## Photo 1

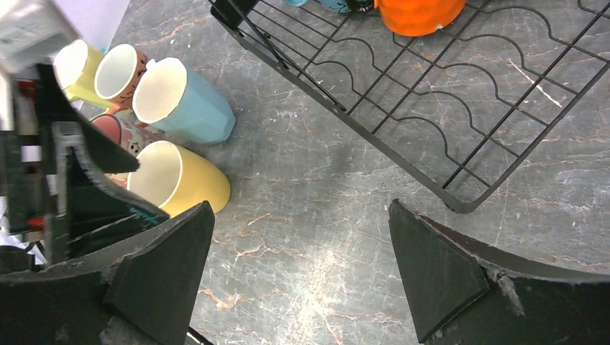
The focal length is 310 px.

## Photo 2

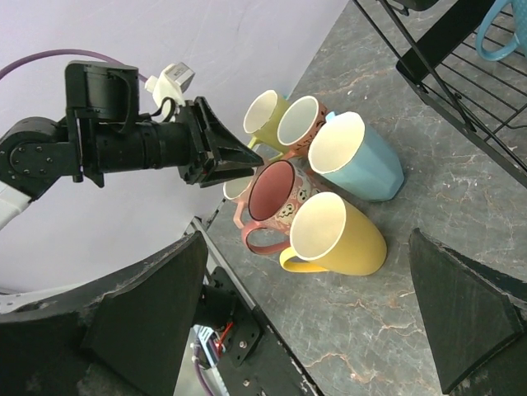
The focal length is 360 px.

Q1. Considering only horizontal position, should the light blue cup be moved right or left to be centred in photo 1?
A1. right

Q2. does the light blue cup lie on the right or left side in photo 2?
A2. right

